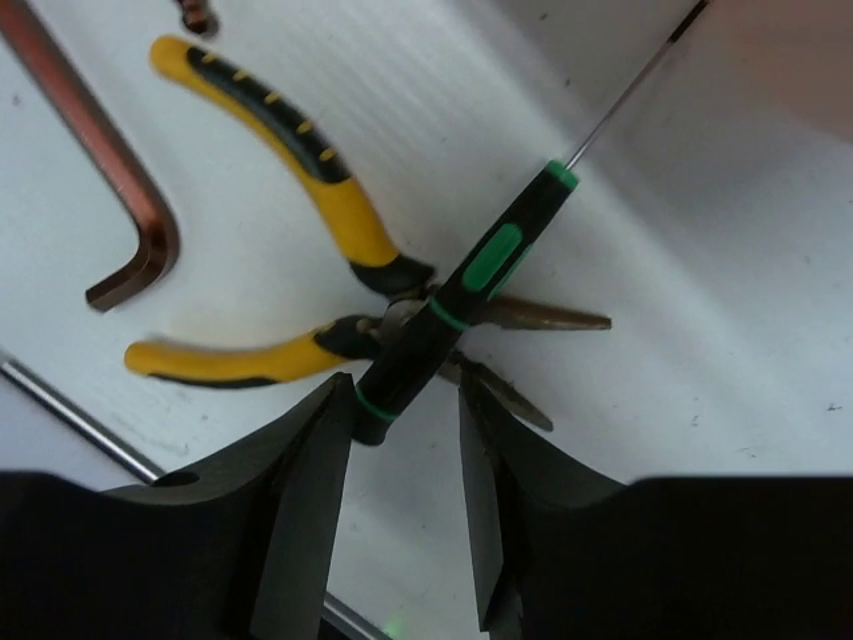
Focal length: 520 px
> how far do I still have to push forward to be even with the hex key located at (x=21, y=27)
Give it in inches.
approximately 3.1 inches
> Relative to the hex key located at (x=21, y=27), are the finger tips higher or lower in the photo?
lower
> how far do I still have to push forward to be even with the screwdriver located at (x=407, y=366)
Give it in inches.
approximately 0.2 inches
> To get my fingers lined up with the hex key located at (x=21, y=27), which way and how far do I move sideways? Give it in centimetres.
11.1 centimetres left
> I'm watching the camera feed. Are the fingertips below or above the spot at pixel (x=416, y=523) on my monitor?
above
